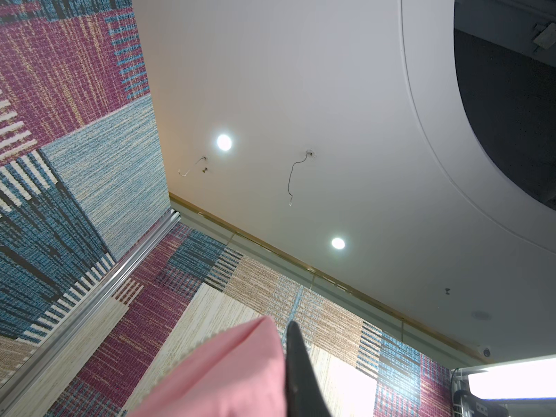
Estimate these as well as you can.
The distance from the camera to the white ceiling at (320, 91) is 142.8 cm.
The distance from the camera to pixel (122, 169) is 52.5 cm.
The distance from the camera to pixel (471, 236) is 165.9 cm.
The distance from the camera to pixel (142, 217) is 67.8 cm.
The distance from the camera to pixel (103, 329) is 61.1 cm.
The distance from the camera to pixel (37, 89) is 32.3 cm.
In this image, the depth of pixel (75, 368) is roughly 56.0 cm.
